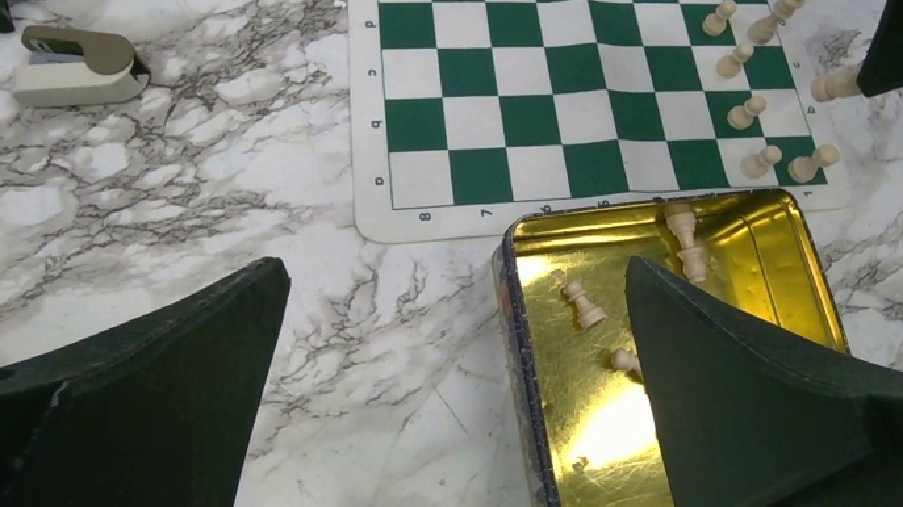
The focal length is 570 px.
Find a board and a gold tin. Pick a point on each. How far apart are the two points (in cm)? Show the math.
Board: at (540, 96), depth ≈ 37.9 cm
Gold tin: at (594, 461), depth ≈ 30.6 cm
Offset across the image ≈ 21.1 cm
Depth offset = 37.9 - 30.6 = 7.3 cm
Distance = √(offset across the image² + depth offset²) = √(21.1² + 7.3²) = 22.3 cm
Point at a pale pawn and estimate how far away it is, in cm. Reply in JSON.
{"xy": [803, 166], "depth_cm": 38.1}
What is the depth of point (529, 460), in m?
0.292
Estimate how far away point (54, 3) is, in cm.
35.4
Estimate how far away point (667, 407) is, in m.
0.118
